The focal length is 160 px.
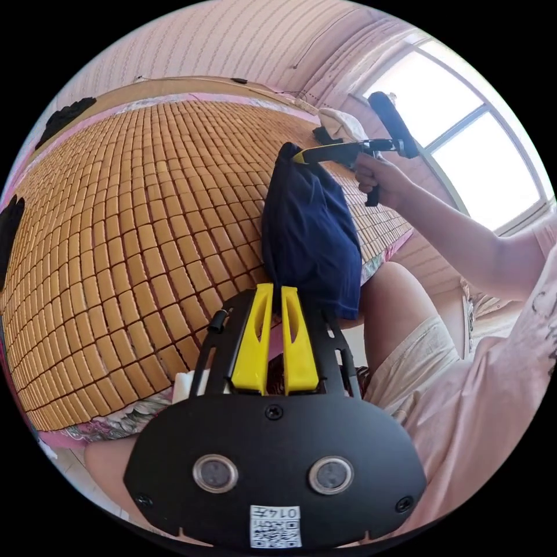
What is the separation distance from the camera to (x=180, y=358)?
15.6 cm

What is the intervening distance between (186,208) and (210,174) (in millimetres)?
101

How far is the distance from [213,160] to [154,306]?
31.3cm

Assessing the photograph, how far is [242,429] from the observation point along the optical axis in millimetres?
40

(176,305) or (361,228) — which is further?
(361,228)

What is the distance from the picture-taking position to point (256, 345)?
2.99 inches

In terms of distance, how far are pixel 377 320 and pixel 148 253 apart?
459 mm

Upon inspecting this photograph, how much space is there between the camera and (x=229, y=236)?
235 millimetres

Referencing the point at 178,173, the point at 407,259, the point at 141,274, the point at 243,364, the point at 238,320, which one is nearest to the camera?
the point at 243,364

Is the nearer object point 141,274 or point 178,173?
point 141,274

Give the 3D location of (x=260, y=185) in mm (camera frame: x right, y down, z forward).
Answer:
(-42, -202, 300)

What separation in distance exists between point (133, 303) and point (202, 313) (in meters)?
0.089

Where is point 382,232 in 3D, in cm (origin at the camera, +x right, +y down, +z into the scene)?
(34.5, -17.5, 48.0)

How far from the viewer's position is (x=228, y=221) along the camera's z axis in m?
0.241

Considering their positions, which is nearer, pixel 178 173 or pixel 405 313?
pixel 178 173

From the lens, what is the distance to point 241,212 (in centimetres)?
25.7

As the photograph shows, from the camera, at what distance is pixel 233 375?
2.45 inches

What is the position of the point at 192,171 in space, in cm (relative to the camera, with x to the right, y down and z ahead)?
(-16.8, -21.6, 24.2)

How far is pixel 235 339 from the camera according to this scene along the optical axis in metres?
0.077

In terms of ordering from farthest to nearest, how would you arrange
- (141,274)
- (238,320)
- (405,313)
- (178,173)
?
(405,313)
(178,173)
(141,274)
(238,320)

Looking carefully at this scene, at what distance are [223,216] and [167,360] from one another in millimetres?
218

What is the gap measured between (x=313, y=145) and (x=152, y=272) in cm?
70.8

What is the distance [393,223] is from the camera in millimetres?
577
